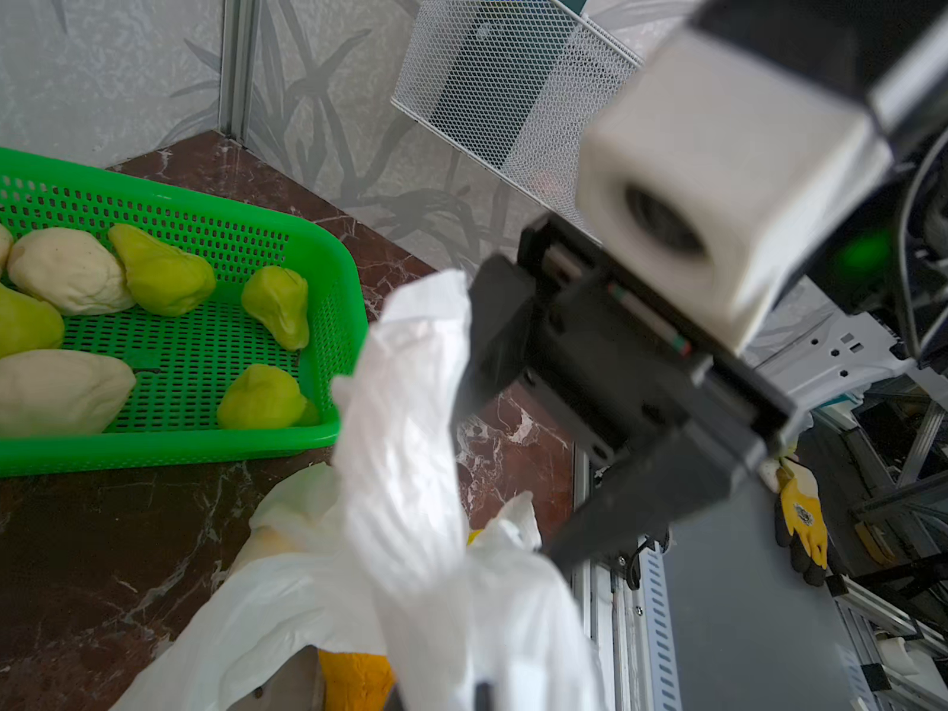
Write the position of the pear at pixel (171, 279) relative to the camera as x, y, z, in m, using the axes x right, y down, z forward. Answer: (-0.273, -0.064, 0.372)
